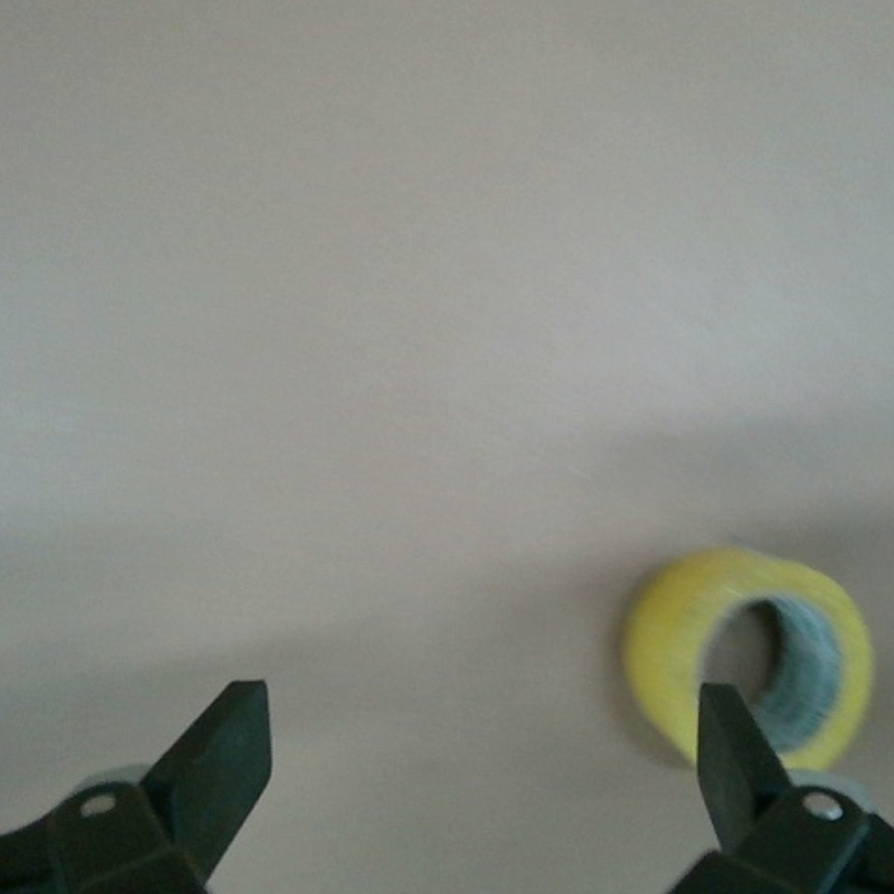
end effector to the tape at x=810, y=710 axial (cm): 17.9
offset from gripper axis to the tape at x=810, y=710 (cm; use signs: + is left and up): (-14.5, -7.9)
